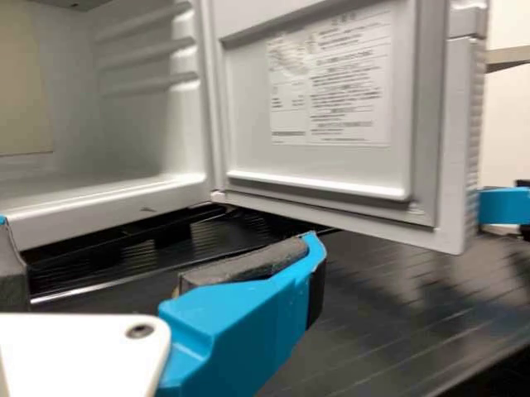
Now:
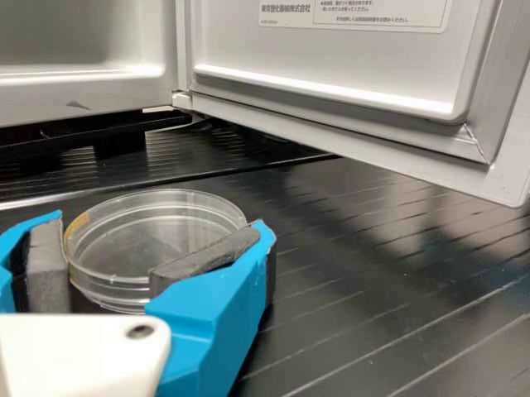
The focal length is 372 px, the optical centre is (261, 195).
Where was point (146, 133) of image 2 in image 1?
[193, 224]
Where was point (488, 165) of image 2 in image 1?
[433, 227]
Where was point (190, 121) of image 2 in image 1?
[225, 211]
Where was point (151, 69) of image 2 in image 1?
[196, 176]
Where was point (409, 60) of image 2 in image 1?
[371, 164]
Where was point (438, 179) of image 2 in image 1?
[405, 240]
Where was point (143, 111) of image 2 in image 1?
[190, 207]
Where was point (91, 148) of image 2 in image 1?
[152, 240]
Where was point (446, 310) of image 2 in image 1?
[414, 328]
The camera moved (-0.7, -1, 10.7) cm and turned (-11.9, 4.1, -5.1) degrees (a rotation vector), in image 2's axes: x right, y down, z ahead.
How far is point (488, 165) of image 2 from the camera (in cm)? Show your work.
Same point in image 1: (433, 227)
Lens distortion: small
Without the rotation = (433, 227) rotated by (11.9, -4.1, 5.1) degrees = (402, 163)
Shift in x = 402 - 488 = -86 px
Pixels from centre = 402 - 261 = 141 px
Depth = (focal length * move right - pixels from centre * move ahead) / shift = (372 * (-0.7) - 141 * 10.7) / (-86) = (-260.4 - 1508.7) / (-86) = -1769.1 / (-86) = 20.6 cm
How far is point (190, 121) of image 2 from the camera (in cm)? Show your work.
Same point in image 1: (225, 211)
Lens distortion: small
Without the rotation = (225, 211) rotated by (11.9, -4.1, 5.1) degrees = (199, 128)
Shift in x = 199 - 190 = 9 px, too small to triangulate
Depth by eye ~ 44.5 cm
